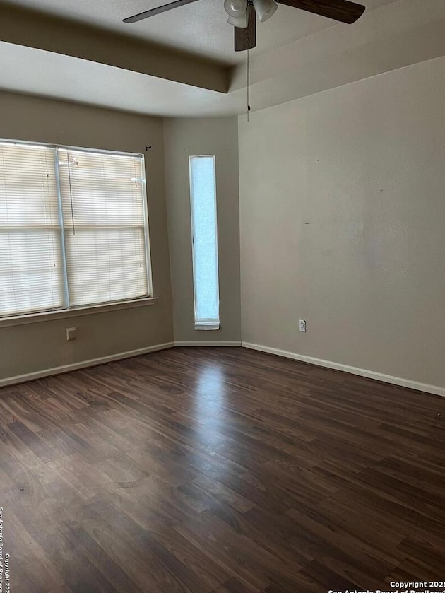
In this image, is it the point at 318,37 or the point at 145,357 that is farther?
the point at 145,357

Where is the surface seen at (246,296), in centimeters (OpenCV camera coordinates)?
(28, 0, 493)

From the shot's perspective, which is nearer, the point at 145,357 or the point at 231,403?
the point at 231,403

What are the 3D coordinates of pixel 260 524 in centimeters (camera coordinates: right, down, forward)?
(18, 106, 199)

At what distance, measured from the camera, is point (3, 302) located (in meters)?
3.91

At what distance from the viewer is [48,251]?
414 cm

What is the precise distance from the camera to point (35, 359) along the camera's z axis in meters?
4.13

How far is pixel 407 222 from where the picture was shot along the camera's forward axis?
11.5 ft

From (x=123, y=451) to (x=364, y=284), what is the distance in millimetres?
2459

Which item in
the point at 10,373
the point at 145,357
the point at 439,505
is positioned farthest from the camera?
the point at 145,357

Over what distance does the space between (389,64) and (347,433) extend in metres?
2.78

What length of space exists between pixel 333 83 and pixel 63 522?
3.79m

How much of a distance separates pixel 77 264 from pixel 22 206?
749 millimetres

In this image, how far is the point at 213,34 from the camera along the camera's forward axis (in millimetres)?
3219

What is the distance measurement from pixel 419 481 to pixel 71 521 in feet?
5.89

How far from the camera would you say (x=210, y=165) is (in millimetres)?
4859

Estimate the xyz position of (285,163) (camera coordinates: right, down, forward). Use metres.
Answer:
(0.64, -1.35, 4.35)

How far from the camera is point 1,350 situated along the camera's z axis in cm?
391

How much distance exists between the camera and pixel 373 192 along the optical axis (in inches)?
145

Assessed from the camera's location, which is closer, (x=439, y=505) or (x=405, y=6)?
(x=439, y=505)

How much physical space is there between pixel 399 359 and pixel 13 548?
3065mm

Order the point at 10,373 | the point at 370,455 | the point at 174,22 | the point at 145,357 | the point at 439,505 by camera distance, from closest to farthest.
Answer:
the point at 439,505 → the point at 370,455 → the point at 174,22 → the point at 10,373 → the point at 145,357

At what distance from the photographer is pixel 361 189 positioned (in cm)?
377
